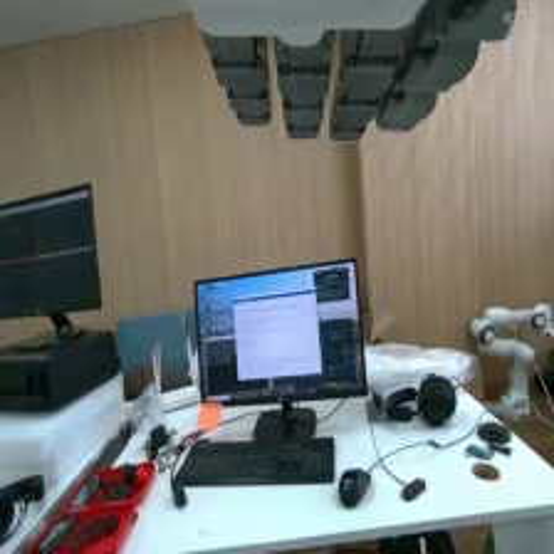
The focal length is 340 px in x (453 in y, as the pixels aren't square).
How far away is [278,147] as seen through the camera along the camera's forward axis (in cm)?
271.2

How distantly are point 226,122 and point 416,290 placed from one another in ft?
5.898

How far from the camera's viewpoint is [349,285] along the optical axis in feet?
3.502

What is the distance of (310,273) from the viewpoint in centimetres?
109.4

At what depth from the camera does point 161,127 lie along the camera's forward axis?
9.219 ft

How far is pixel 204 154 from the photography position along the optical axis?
9.084 feet

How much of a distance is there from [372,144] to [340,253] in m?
0.677

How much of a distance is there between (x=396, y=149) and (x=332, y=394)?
1.880 meters

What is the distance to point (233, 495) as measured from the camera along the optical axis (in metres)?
0.868

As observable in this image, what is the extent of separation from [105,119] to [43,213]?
6.292 feet

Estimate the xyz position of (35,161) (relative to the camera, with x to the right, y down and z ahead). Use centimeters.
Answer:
(-206.7, -72.6, 283.6)

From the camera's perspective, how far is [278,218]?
9.014 feet

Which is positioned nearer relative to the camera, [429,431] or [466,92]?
[429,431]

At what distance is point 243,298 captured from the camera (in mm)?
1127

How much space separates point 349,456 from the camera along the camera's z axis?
0.947 meters

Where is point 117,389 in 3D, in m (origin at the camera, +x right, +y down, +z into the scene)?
(-0.651, 0.342, 1.345)

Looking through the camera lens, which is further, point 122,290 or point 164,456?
point 122,290

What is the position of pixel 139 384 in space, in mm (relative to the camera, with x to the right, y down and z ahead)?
(-1033, 601, 2475)

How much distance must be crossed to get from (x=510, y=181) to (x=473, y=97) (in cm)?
56.4

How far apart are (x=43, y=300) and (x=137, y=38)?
7.259ft

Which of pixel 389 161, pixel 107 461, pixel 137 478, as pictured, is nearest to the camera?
pixel 137 478

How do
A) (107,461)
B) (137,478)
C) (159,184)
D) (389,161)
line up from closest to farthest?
(137,478) < (107,461) < (389,161) < (159,184)

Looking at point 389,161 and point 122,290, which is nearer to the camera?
point 389,161
